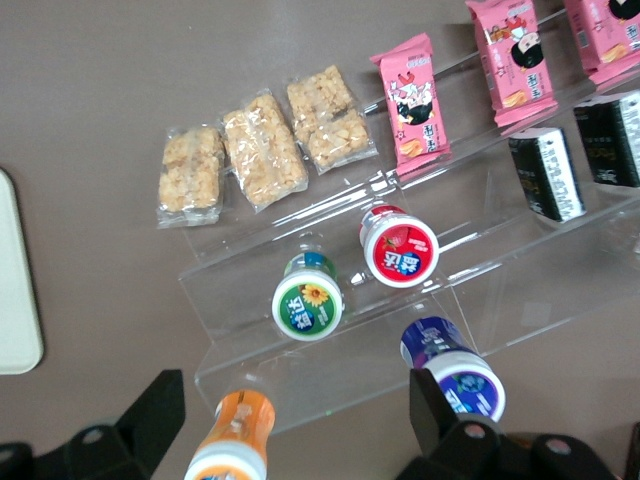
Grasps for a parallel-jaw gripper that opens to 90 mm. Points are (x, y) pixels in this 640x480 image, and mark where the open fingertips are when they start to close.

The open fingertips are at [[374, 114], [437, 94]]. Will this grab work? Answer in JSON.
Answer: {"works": true}

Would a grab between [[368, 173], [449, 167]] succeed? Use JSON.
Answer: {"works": false, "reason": "off_balance"}

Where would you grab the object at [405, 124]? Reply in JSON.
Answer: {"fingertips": [[369, 123], [445, 96]]}

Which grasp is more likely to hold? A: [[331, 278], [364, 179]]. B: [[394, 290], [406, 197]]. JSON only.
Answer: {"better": "B", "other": "slips"}

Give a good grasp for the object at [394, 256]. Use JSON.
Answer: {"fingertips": [[359, 274], [431, 215]]}

